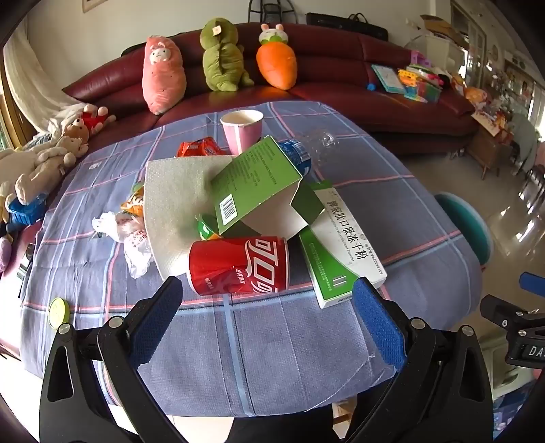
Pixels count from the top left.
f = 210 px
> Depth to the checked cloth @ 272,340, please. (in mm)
180 millimeters
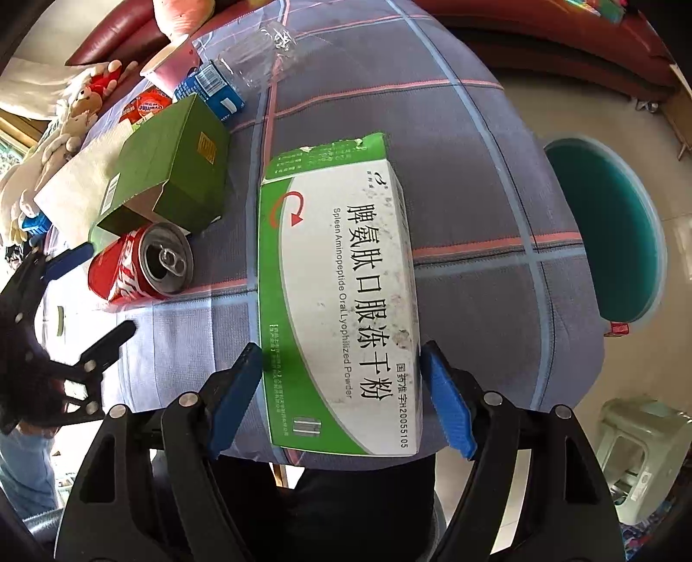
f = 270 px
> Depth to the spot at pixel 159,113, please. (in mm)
152 millimeters
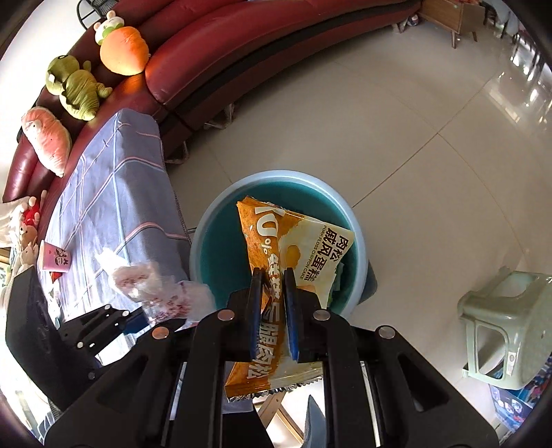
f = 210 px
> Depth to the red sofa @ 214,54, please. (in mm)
542 millimeters
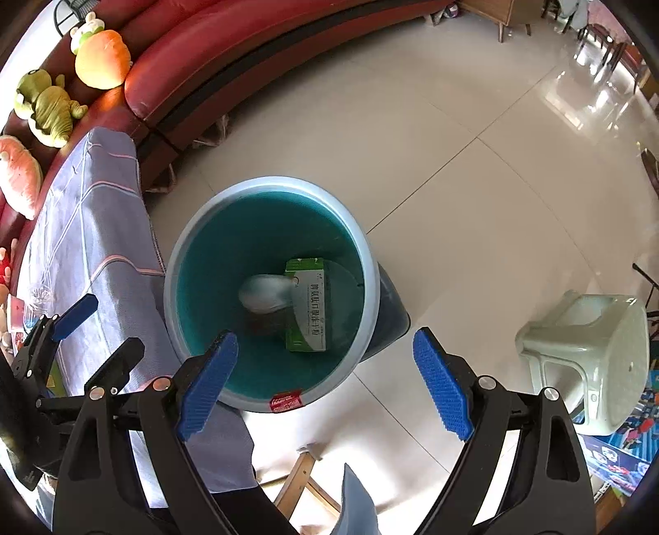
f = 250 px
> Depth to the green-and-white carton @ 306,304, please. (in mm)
427 millimeters
